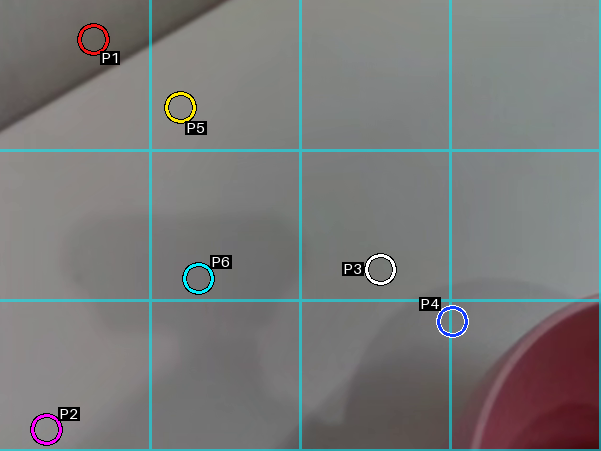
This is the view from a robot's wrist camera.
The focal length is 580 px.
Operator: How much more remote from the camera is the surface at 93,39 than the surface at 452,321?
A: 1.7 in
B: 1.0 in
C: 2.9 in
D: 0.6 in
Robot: A: 1.7 in
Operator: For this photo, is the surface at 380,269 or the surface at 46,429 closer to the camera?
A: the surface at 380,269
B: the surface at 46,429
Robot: B: the surface at 46,429
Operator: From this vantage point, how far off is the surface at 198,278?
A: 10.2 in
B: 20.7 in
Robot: A: 10.2 in
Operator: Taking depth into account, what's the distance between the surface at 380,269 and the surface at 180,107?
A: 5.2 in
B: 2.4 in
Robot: A: 5.2 in
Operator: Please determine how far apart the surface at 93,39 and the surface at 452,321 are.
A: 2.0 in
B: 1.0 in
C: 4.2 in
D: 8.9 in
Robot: D: 8.9 in
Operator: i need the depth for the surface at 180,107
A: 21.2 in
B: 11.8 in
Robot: B: 11.8 in
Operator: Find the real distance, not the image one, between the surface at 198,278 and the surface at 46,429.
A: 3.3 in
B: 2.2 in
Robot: A: 3.3 in
